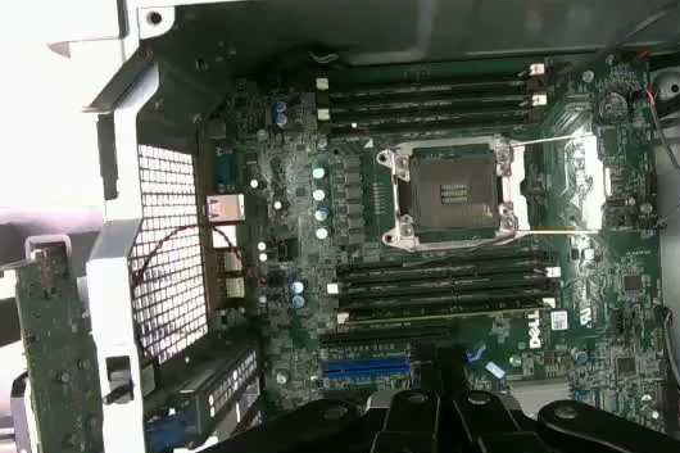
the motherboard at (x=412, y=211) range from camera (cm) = 34.9
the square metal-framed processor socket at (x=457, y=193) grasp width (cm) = 8.5
